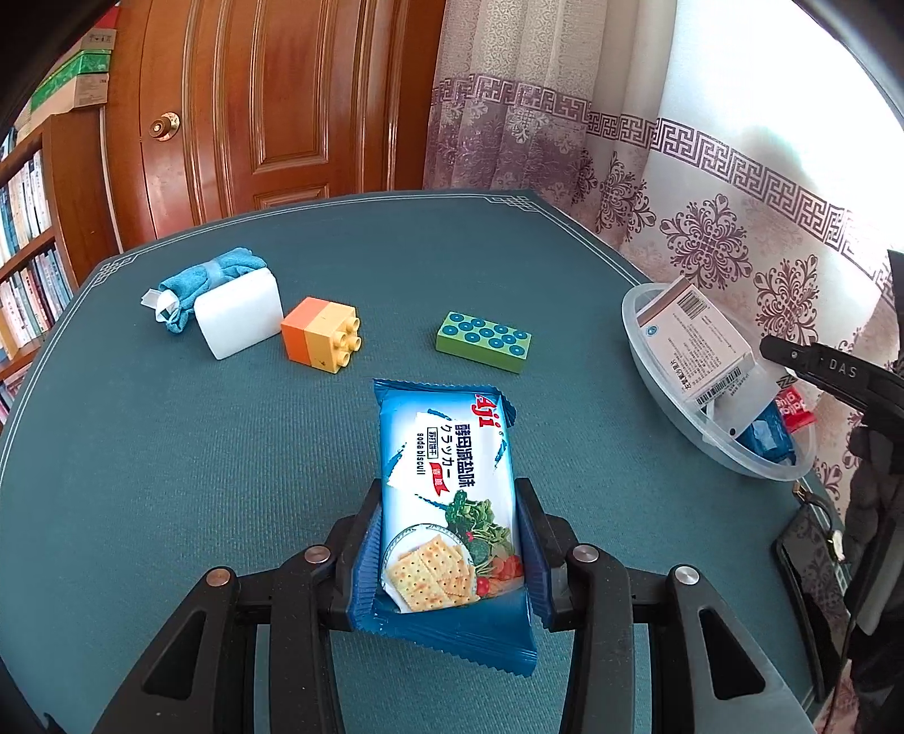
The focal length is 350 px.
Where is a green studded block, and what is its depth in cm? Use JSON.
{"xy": [483, 341], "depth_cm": 22.4}
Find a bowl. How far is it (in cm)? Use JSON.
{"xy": [667, 396], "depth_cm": 18.8}
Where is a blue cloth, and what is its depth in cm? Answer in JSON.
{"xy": [209, 277], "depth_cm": 21.8}
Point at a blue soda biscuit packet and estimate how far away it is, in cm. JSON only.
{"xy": [447, 480], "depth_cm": 10.9}
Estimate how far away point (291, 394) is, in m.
0.196
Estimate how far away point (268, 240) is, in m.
0.333
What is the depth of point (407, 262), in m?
0.315
